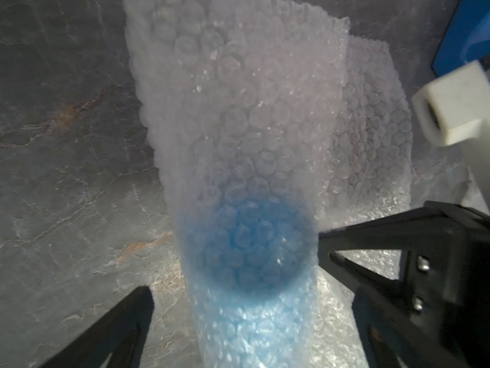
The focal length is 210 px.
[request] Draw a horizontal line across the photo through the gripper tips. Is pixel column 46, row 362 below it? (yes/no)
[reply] Yes.
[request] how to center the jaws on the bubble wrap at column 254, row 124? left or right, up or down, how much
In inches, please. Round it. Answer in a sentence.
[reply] You'd go 0in to the right and 3in up.
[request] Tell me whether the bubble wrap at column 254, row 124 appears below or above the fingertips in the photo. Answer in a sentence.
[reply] The bubble wrap at column 254, row 124 appears above the fingertips in the photo.
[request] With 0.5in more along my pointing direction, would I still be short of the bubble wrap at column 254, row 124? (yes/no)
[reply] yes
